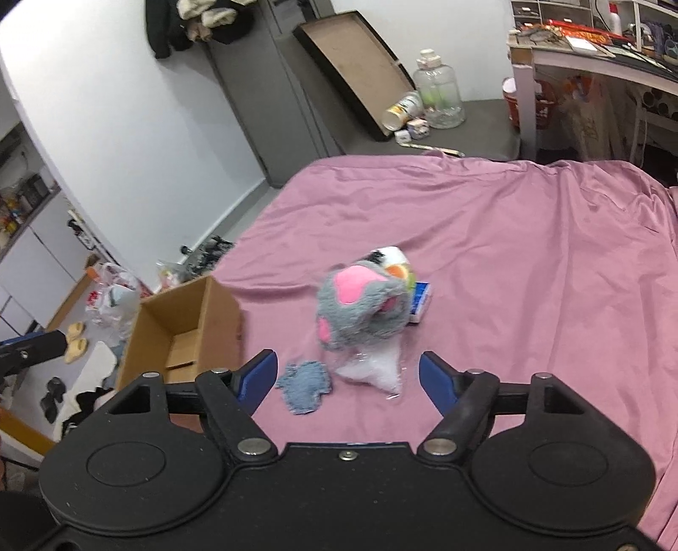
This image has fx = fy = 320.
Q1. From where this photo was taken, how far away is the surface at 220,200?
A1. Roughly 60.6 inches.

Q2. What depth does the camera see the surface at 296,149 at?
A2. Roughly 58.5 inches.

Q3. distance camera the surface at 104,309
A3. Roughly 44.0 inches.

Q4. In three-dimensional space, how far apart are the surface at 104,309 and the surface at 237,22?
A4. Roughly 53.6 inches.

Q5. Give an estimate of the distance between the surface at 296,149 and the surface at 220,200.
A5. Roughly 19.0 inches.

